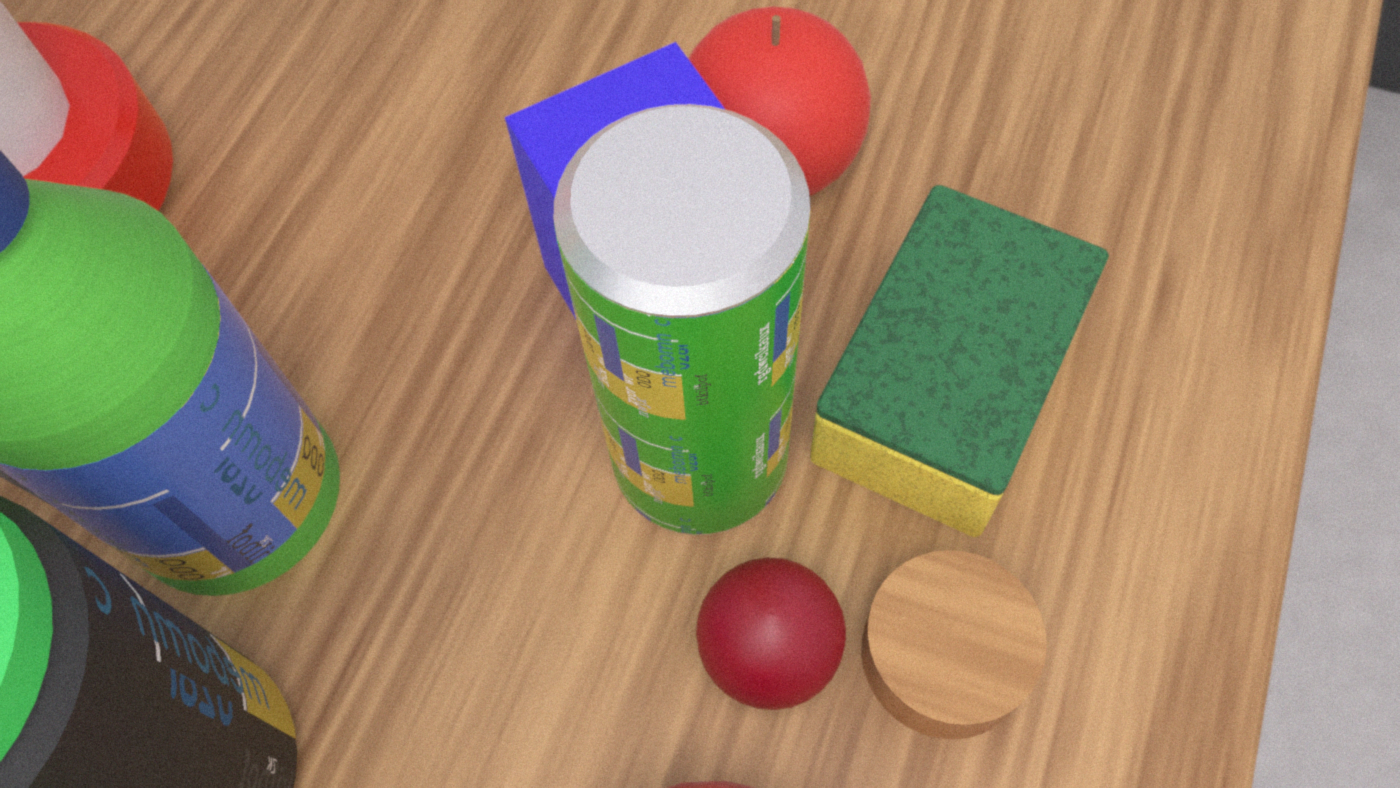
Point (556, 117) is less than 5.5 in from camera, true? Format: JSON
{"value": false}
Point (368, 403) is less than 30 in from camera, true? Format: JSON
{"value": true}
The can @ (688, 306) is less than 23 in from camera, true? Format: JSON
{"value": true}
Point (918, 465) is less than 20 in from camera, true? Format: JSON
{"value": true}
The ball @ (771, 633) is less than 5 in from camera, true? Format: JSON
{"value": false}
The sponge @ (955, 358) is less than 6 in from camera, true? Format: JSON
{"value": false}
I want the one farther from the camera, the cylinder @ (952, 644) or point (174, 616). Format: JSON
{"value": "cylinder @ (952, 644)"}
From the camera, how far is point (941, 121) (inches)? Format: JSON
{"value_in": 16.4}
